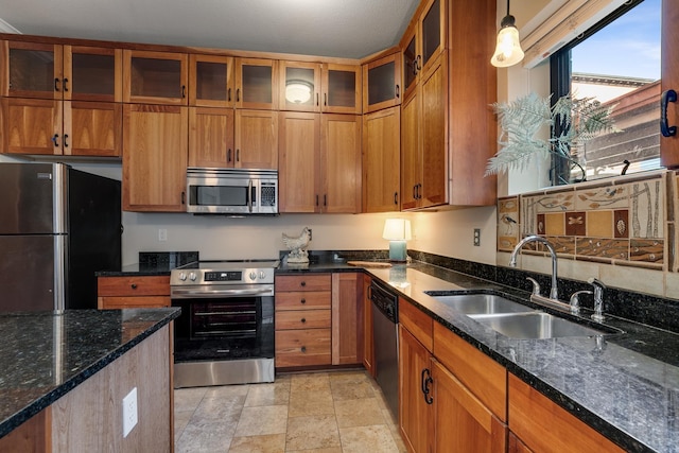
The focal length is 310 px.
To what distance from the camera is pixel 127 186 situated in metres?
2.51

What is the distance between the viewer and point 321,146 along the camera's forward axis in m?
2.72

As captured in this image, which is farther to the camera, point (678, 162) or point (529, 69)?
point (529, 69)

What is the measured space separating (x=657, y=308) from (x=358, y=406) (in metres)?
1.67

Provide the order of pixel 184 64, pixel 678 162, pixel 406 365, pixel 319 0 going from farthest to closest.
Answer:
pixel 184 64 → pixel 319 0 → pixel 406 365 → pixel 678 162

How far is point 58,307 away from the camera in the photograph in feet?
7.00

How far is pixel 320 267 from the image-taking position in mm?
2539

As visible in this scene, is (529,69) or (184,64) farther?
(184,64)

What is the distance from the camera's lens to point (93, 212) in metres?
2.41

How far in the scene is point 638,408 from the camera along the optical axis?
556mm

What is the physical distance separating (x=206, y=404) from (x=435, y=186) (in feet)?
6.81

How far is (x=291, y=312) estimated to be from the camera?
2451 mm

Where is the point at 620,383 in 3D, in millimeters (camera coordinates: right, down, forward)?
(584, 327, 650)

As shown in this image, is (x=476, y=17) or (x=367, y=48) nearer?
(x=476, y=17)

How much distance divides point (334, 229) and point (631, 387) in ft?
8.33

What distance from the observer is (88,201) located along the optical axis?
235 centimetres

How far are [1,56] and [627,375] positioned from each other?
13.0 feet

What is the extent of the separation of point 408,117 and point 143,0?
2041 mm

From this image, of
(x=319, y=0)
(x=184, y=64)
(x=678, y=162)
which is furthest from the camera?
(x=184, y=64)

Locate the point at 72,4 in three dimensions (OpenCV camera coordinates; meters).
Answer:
(-1.89, -1.57, 2.22)

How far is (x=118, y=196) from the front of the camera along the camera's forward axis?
109 inches

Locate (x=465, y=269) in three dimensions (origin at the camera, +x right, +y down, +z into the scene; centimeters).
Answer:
(85, 30, 212)

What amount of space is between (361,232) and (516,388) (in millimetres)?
2372
